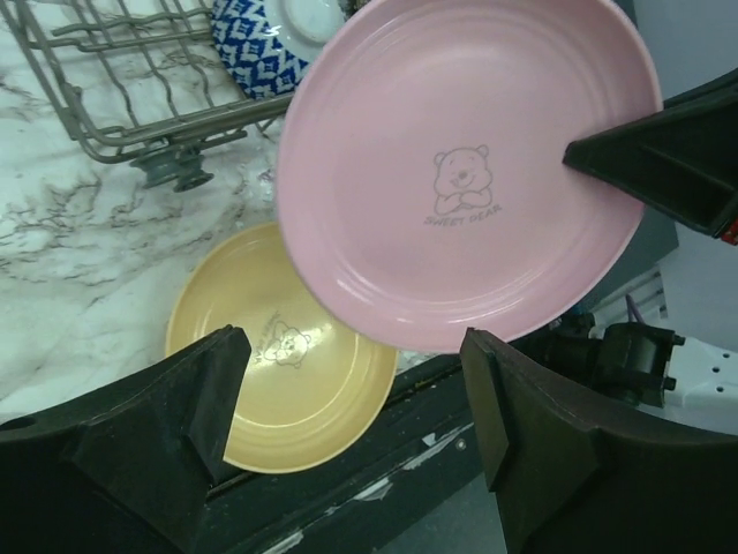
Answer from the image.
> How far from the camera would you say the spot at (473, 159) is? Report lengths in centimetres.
The spot at (473, 159) appears at a camera distance of 24.6 centimetres.
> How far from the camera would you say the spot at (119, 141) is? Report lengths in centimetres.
The spot at (119, 141) appears at a camera distance of 23.0 centimetres.
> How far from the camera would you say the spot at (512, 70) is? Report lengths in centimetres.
The spot at (512, 70) appears at a camera distance of 22.6 centimetres.
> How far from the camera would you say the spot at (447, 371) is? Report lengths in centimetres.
The spot at (447, 371) appears at a camera distance of 49.1 centimetres.
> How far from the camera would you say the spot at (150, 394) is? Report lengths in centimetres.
The spot at (150, 394) appears at a camera distance of 8.9 centimetres.
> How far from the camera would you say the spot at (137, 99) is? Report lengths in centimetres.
The spot at (137, 99) appears at a camera distance of 32.6 centimetres.
